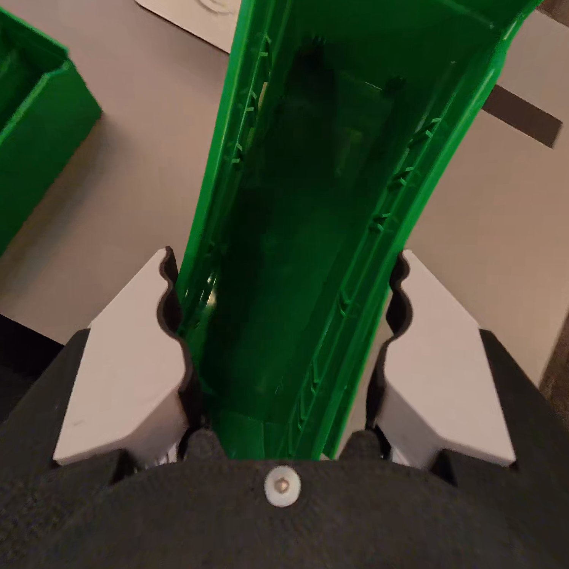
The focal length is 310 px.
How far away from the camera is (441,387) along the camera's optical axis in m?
0.071

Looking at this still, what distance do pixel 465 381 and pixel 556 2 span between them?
76.88 inches

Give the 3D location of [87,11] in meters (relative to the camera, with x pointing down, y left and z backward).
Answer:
(-0.380, 0.274, -0.411)

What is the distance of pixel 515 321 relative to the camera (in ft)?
1.434

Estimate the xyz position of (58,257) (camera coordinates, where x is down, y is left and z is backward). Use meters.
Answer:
(-0.037, 0.293, -0.397)

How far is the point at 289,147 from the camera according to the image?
0.656 ft

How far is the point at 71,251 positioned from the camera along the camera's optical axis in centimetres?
39.8

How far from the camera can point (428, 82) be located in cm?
16.6

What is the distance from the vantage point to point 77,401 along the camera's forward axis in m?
0.067

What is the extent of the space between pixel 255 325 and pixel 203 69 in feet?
1.304

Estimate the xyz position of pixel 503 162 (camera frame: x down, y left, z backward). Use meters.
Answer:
(-0.183, -0.323, -0.446)

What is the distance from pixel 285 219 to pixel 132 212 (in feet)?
0.945

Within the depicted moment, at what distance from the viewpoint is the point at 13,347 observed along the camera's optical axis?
1.340ft

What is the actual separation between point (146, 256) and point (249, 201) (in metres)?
0.256

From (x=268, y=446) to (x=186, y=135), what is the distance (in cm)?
39.5

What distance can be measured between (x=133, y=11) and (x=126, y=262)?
1.160 ft

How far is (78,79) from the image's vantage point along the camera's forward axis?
1.113ft

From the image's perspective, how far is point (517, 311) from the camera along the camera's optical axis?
1.437 feet
